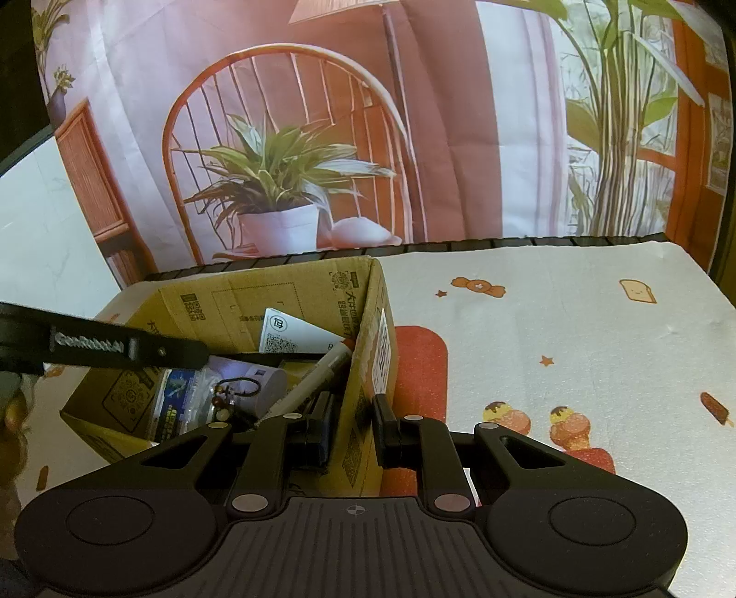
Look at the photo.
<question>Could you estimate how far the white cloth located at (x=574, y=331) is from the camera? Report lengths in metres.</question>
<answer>0.271 m.</answer>
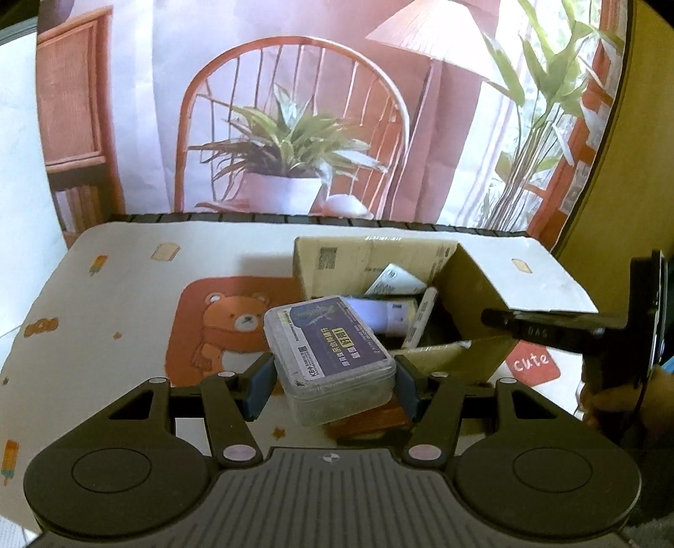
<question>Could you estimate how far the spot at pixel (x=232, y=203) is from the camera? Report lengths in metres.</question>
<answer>0.550 m.</answer>
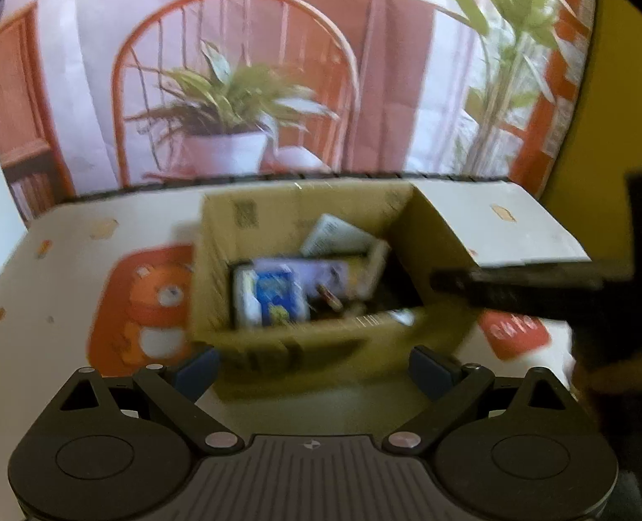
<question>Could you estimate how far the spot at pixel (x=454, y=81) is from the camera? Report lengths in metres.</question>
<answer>0.435 m.</answer>
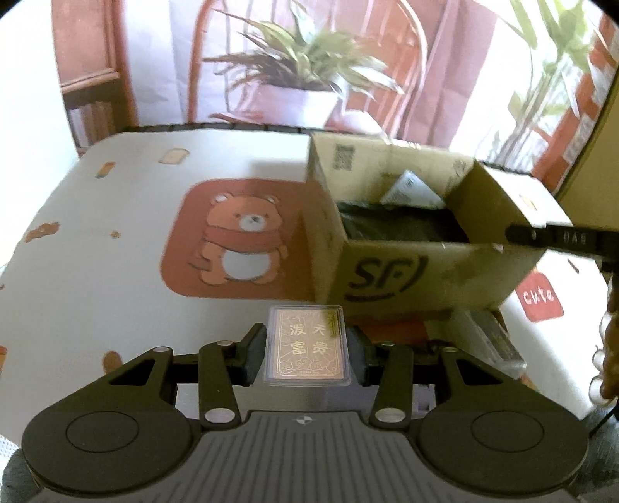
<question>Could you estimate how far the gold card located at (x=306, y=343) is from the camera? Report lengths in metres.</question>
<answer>0.129 m.</answer>
